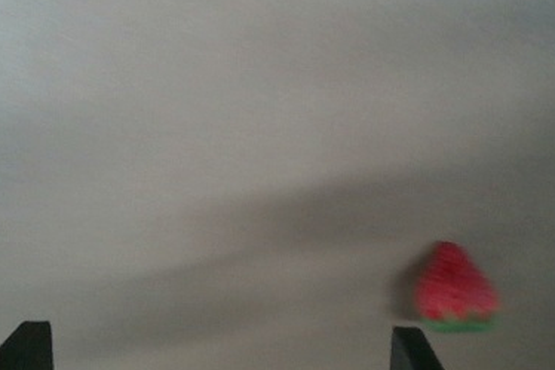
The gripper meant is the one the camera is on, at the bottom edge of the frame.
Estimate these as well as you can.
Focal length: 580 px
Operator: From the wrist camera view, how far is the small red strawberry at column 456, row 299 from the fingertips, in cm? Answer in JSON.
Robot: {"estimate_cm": 11.4}
